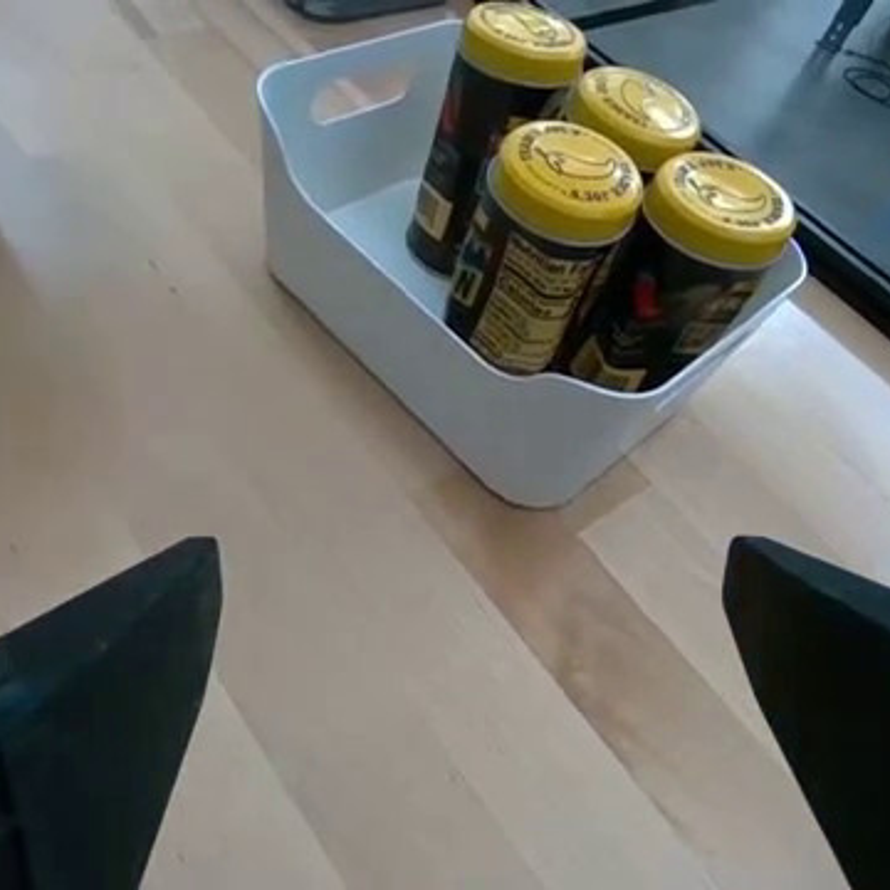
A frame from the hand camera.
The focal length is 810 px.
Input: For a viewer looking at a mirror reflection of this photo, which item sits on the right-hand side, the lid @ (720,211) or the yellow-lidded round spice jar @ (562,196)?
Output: the yellow-lidded round spice jar
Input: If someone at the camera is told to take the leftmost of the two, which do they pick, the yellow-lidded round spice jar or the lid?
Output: the yellow-lidded round spice jar
